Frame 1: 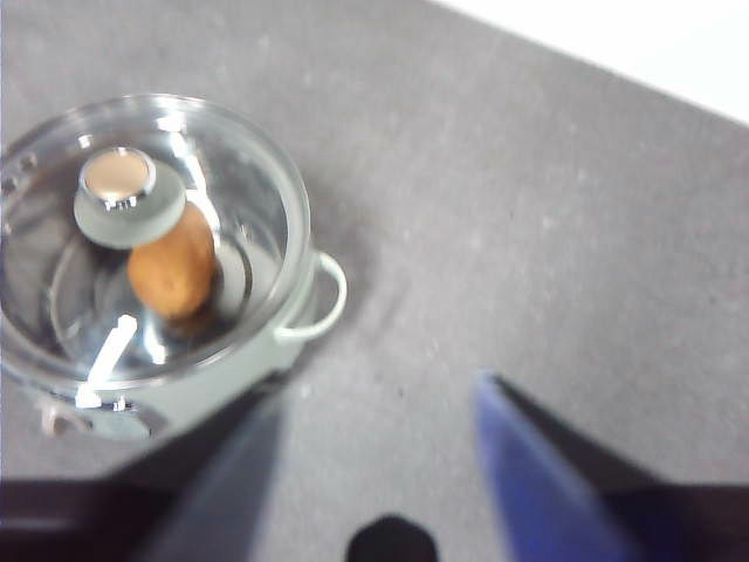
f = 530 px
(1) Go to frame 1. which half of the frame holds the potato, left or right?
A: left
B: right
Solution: A
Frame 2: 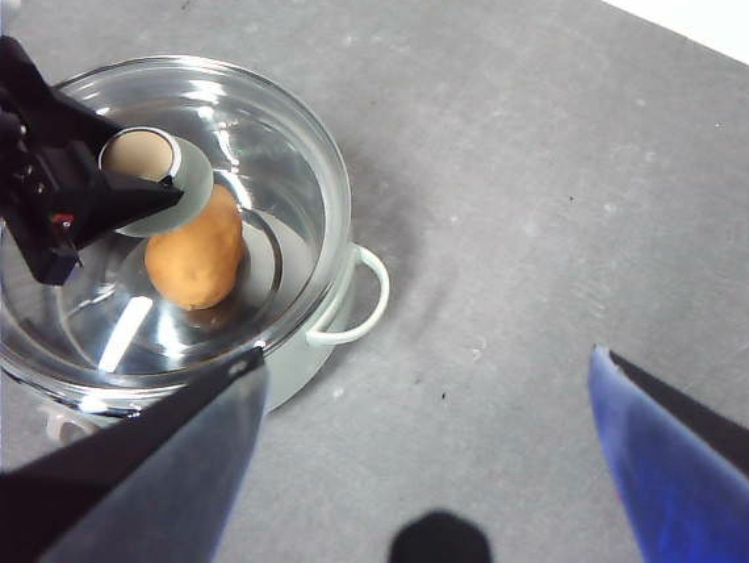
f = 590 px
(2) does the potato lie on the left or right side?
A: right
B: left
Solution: B
